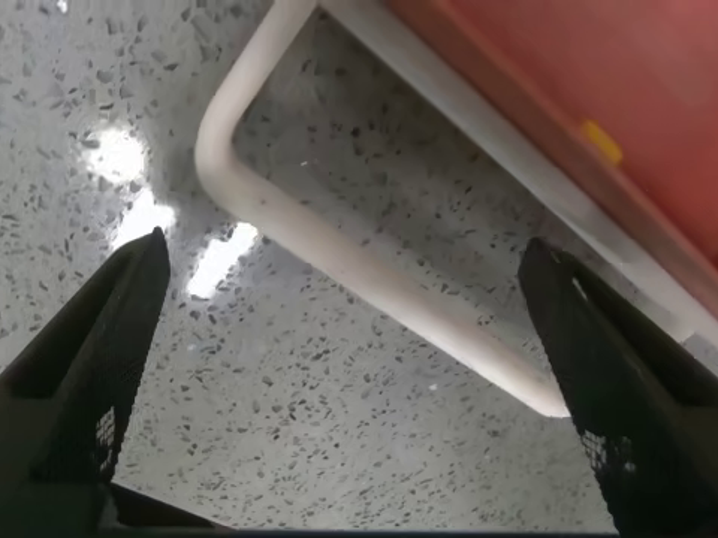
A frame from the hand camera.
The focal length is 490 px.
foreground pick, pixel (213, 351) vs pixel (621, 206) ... pixel (621, 206)
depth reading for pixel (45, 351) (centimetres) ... 8.2
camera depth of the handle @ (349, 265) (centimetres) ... 12.4
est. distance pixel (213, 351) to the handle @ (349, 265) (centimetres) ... 7.5
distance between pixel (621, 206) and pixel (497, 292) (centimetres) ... 8.4
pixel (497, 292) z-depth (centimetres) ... 18.4
